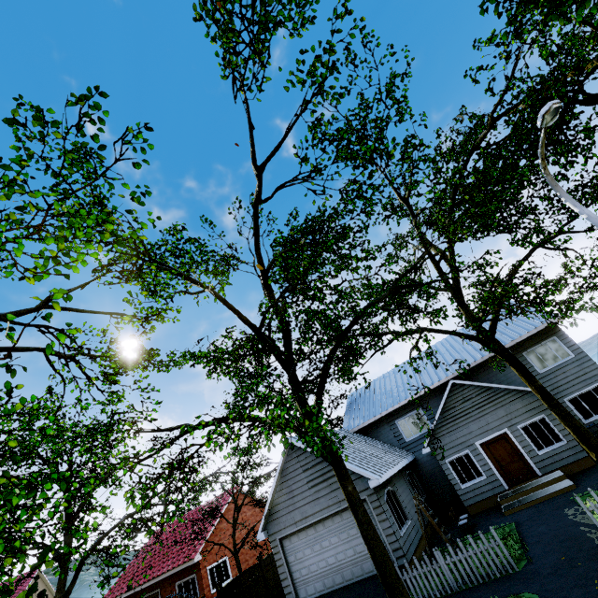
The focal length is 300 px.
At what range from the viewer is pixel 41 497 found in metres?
4.20

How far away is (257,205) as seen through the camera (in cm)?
946

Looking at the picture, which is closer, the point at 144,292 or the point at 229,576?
the point at 144,292

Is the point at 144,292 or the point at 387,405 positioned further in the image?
the point at 387,405

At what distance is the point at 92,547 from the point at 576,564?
21034 mm

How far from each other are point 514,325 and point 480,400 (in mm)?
6633

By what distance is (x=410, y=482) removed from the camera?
17469 mm

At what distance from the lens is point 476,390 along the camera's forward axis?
53.7 feet

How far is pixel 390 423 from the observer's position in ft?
68.1

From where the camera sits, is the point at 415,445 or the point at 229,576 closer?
the point at 415,445

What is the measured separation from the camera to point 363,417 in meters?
21.8

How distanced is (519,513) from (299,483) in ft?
30.8

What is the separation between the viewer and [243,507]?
2552 centimetres

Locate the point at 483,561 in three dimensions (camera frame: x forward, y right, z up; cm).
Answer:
(929, 573, -814)

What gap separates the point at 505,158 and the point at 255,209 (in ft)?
30.5

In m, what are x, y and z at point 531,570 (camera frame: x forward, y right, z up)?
(8.54, 6.63, -7.75)

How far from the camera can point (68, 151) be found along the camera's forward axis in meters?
6.99

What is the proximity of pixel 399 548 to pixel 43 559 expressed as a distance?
516 inches

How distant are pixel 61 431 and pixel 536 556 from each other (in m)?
14.7

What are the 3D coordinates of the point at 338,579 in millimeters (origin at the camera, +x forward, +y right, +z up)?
(12727, 1690, -11951)

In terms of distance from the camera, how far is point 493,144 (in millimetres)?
11305

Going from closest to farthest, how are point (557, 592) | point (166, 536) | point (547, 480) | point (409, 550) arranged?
point (557, 592)
point (409, 550)
point (547, 480)
point (166, 536)

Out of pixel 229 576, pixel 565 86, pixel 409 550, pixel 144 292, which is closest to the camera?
pixel 144 292
